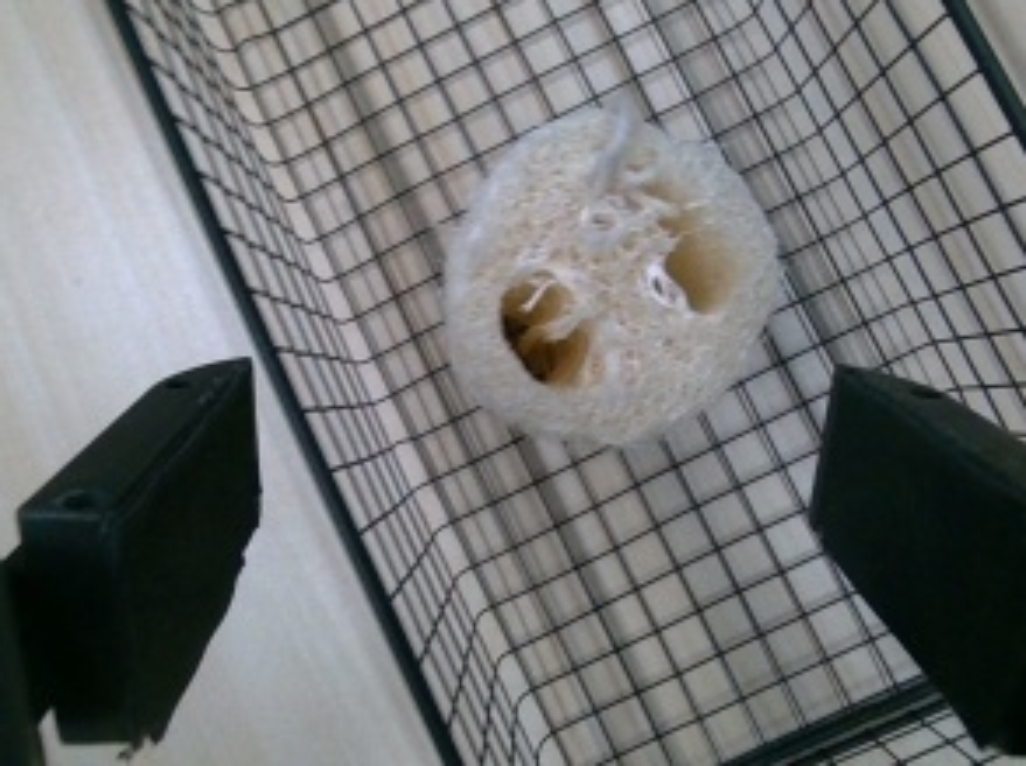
[INFO] the loofah sponge seen at x=607, y=295 width (inches): 2.3
[INFO] the loofah sponge seen at x=607, y=295 range from camera (inches): 5.5
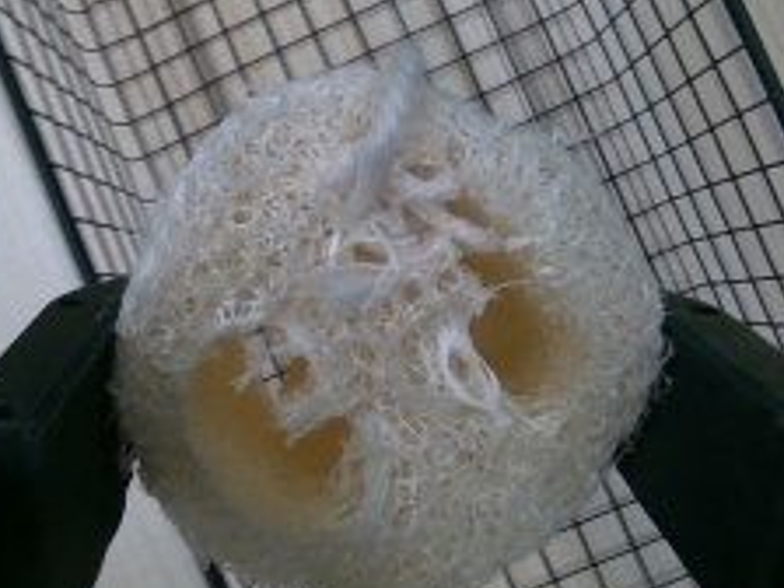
[INFO] the loofah sponge seen at x=390, y=327 range from camera (inches): 2.7
